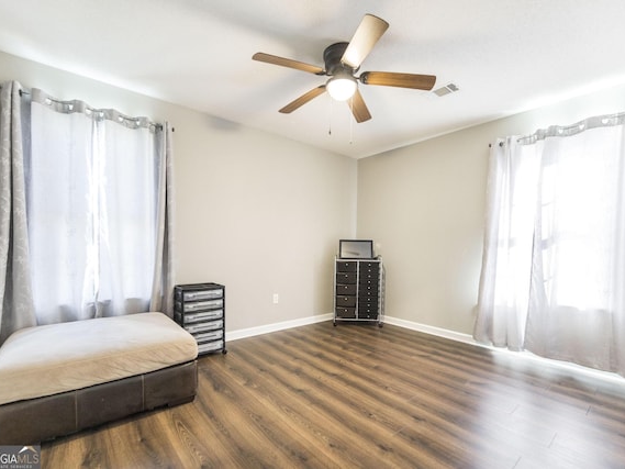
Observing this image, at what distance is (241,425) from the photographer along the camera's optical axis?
6.32 feet

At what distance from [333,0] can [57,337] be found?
2.87 meters

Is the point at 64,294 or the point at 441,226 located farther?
the point at 441,226

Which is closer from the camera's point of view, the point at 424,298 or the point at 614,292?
the point at 614,292

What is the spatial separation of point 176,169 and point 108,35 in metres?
1.31

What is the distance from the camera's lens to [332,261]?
4726mm

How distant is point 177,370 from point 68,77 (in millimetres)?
2675

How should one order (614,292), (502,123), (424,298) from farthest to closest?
1. (424,298)
2. (502,123)
3. (614,292)

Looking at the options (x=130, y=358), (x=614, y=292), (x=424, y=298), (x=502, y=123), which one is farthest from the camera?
(x=424, y=298)

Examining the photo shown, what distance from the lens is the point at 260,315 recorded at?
387 cm

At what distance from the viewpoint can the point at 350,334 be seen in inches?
152

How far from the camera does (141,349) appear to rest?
6.78ft

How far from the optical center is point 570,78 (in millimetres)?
2445

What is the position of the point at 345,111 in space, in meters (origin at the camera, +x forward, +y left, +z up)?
(3.21, -0.37, 1.36)

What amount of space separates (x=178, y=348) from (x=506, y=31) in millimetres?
3210

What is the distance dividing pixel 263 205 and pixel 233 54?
1.93m

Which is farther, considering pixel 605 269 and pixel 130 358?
pixel 605 269

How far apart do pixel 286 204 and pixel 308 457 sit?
3054 millimetres

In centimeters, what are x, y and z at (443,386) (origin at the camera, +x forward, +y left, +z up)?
(245, -112, -129)

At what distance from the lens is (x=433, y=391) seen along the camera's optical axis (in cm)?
235

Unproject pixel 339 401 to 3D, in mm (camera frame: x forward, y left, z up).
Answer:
(2205, -213, -1270)

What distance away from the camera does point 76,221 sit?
2593 mm

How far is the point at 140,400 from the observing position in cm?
204
